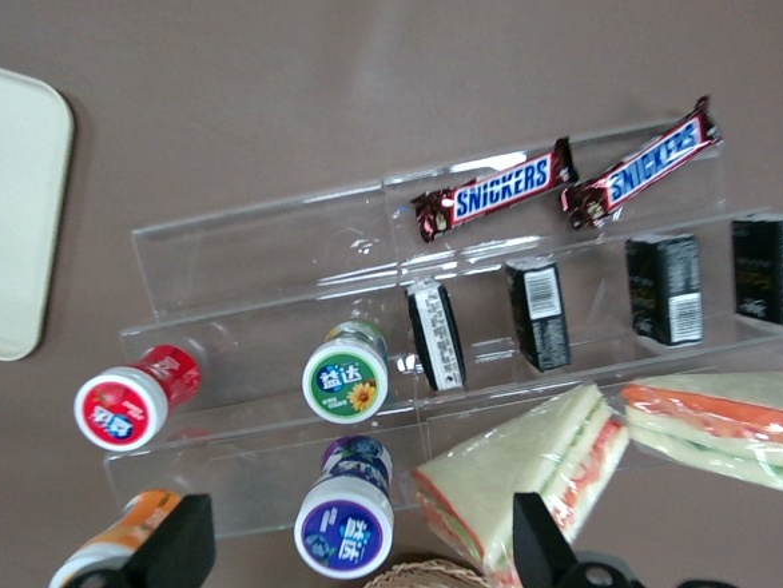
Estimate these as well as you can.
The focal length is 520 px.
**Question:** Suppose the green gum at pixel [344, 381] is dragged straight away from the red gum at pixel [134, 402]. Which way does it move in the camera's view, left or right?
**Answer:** Right.

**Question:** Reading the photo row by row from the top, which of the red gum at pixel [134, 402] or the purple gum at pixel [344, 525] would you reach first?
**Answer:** The red gum.

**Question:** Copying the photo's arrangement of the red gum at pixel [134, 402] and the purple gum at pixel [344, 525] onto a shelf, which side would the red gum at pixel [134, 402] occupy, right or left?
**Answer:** Left.

